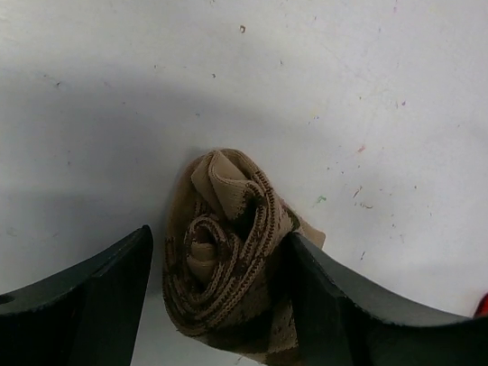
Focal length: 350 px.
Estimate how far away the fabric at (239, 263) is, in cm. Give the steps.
Real span ~ 7.3 cm
Edge pixels: (224, 350), (257, 167)
Span in pixels = sqrt((257 - 224)**2 + (350 - 167)**2) = 186 px
Depth = focal length * real span / span in pixels = 350 * 7.3 / 186 = 13.7 cm
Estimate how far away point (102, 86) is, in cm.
12.6
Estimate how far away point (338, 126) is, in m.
0.193
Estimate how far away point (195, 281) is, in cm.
13.9
